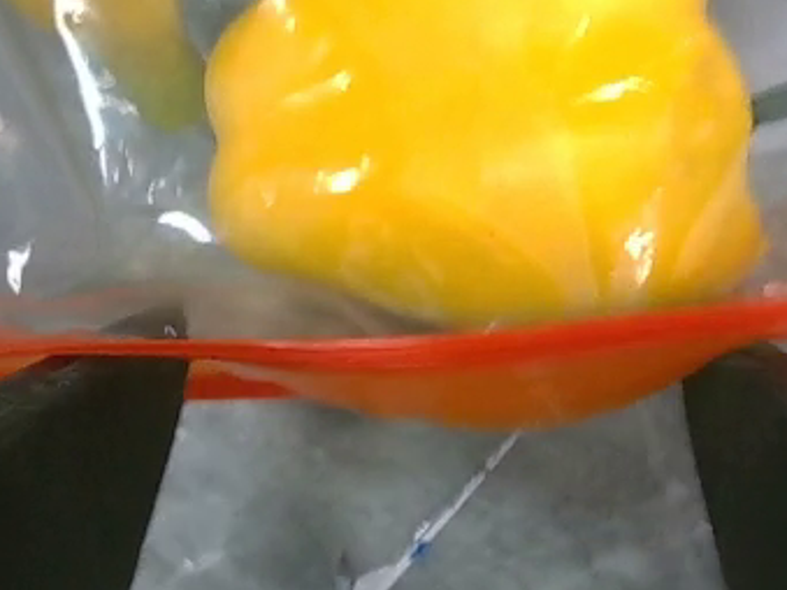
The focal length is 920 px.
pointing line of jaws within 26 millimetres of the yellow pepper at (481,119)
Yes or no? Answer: no
